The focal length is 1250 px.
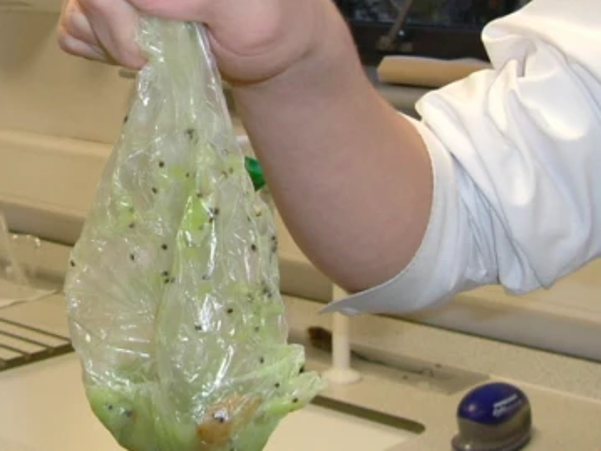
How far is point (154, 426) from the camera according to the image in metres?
0.68

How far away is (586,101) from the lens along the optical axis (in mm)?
806

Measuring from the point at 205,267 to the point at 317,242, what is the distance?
0.49ft

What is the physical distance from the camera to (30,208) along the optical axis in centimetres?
206

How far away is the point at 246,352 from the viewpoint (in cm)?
68

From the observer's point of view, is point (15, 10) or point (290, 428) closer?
point (290, 428)

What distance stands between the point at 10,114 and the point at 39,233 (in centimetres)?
21

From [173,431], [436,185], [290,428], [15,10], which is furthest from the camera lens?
[15,10]

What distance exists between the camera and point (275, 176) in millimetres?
787

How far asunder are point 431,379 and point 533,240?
28.9 inches

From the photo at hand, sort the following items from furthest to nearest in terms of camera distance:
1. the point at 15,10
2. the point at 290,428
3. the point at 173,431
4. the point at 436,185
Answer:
the point at 15,10, the point at 290,428, the point at 436,185, the point at 173,431

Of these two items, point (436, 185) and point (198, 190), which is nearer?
point (198, 190)

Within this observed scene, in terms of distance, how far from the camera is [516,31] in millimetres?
839

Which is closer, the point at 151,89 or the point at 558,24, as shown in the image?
the point at 151,89

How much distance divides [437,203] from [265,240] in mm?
152

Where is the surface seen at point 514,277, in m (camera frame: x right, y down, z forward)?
(0.14, 0.03, 0.85)

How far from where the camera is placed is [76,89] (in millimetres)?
1984

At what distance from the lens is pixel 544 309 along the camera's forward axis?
153 cm

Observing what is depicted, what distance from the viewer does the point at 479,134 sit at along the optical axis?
819 mm

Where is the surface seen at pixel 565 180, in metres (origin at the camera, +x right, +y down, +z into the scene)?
(0.17, -0.03, 0.81)

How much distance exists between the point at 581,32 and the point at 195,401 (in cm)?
35

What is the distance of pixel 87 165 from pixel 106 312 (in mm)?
1225

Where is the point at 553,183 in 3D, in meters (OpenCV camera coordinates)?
(0.16, -0.03, 0.81)
